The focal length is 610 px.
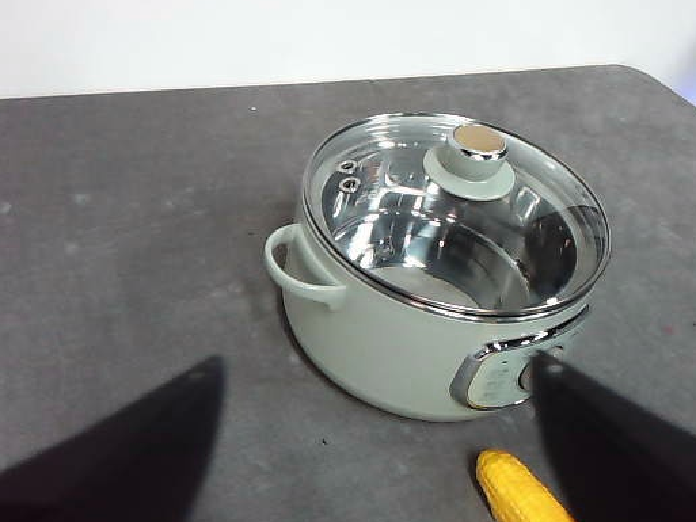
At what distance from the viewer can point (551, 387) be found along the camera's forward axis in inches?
4.62

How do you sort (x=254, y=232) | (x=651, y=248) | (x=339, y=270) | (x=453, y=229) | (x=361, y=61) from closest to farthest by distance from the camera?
(x=339, y=270) → (x=453, y=229) → (x=254, y=232) → (x=651, y=248) → (x=361, y=61)

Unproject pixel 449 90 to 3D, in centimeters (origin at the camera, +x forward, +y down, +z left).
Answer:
(93.1, -26.2, -15.6)

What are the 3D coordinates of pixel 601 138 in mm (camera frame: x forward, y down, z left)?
(895, -181, -376)

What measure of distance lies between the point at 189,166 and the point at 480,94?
1.583 ft

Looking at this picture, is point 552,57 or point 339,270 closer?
point 339,270

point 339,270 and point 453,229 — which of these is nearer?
point 339,270

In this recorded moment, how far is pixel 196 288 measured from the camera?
558 millimetres

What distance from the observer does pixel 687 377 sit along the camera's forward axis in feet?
1.858

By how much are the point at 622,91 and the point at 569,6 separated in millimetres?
174

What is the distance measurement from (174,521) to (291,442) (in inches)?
14.25

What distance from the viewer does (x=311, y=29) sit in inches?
32.61

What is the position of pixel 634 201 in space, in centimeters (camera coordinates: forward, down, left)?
(78.2, -7.7, -37.1)

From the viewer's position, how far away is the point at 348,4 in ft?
2.708

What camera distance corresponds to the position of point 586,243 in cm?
48.0

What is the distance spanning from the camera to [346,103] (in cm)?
84.9

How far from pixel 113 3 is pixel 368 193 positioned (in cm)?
40.5

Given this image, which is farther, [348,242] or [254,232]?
[254,232]

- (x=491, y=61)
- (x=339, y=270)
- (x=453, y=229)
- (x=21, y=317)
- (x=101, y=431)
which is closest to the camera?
(x=101, y=431)

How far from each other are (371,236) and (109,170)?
0.973 ft

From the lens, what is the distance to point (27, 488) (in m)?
0.081

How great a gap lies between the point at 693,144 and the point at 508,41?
1.095 feet

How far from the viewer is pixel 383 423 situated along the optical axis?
1.586ft
